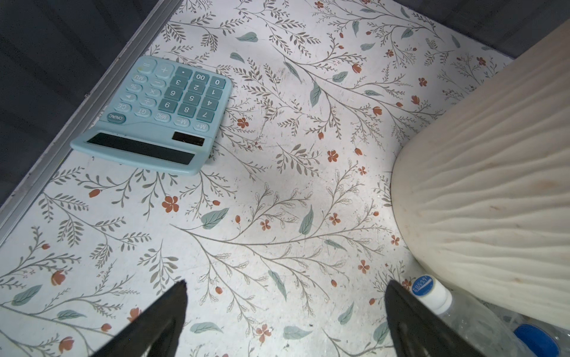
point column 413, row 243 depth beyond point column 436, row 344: 7.1 inches.
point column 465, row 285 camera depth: 8.4 inches.
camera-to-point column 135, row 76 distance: 9.4 inches.
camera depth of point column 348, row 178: 10.6 inches.
